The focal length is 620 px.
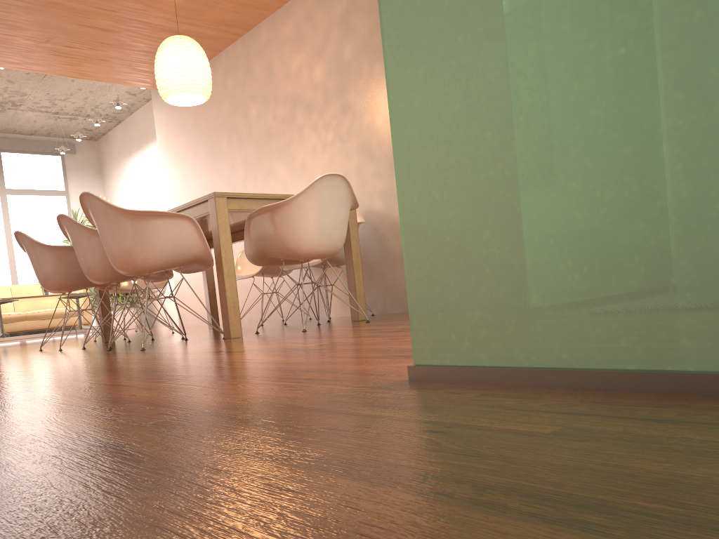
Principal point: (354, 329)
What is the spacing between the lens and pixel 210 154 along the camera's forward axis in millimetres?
6751

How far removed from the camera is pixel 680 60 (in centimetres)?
76

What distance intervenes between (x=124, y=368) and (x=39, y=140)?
10.0 m

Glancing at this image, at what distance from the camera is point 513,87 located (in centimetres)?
94

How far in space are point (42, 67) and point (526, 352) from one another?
6858mm

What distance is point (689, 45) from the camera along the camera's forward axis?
2.47ft

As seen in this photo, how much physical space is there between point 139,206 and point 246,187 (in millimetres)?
4482

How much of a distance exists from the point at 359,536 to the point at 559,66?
0.74 meters

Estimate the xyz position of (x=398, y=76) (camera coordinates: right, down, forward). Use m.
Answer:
(0.08, -0.45, 1.11)

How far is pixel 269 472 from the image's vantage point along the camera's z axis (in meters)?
0.63

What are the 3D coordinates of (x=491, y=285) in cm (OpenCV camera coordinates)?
(22, -7, 101)

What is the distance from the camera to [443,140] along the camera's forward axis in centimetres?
105

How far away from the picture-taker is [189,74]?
14.7 feet

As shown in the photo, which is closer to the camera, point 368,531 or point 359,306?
point 368,531

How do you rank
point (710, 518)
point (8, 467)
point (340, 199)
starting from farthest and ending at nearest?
point (340, 199), point (8, 467), point (710, 518)

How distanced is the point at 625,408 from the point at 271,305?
5.59 m

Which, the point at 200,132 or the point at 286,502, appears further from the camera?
the point at 200,132

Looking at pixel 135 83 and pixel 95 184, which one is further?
pixel 95 184

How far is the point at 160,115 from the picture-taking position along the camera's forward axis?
7.55 meters

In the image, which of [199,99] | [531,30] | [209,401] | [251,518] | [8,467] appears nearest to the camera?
[251,518]

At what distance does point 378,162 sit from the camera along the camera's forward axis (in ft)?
15.9

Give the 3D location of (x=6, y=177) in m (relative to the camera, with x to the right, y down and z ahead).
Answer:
(-5.70, -2.48, 10.14)

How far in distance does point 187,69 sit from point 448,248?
4053mm
